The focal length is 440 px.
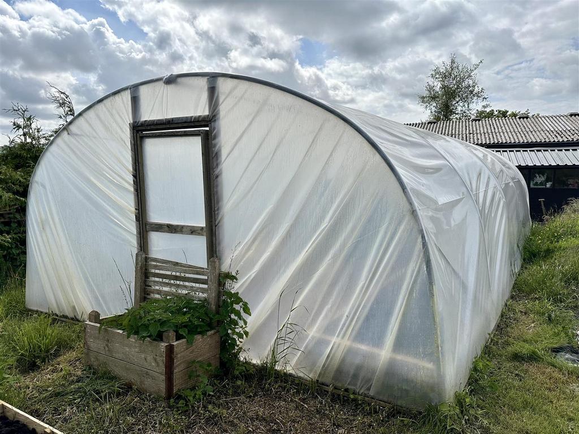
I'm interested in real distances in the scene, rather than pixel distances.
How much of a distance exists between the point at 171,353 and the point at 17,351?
5.70 ft

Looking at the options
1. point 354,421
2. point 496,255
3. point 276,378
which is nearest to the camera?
point 354,421

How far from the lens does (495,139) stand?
668 inches

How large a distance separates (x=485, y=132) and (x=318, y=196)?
17828 mm

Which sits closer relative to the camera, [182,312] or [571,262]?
[182,312]

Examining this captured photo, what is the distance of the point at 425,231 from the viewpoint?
2.92 meters

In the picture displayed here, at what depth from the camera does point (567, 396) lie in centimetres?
328

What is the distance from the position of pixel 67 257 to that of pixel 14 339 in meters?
1.15

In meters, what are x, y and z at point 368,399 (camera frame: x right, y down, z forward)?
(0.55, 1.25, 3.00)

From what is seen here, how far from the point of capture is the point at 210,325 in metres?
3.29

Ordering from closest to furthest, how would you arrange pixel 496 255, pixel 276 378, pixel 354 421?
pixel 354 421 < pixel 276 378 < pixel 496 255

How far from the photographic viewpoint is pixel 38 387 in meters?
3.22

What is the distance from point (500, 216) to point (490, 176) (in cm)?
76

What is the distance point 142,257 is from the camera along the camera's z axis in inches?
150

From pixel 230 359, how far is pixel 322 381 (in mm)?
709

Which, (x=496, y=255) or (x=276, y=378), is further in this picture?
(x=496, y=255)

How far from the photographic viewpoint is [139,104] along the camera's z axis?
414 cm

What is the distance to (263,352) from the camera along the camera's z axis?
11.6 feet

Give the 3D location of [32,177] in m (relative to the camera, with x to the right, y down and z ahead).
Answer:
(-2.99, -0.46, 5.07)

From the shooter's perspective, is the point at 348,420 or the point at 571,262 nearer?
the point at 348,420

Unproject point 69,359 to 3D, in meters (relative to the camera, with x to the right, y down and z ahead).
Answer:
(-1.84, 1.19, 3.65)

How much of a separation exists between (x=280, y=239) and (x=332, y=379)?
44.4 inches

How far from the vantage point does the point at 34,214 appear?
16.7 ft
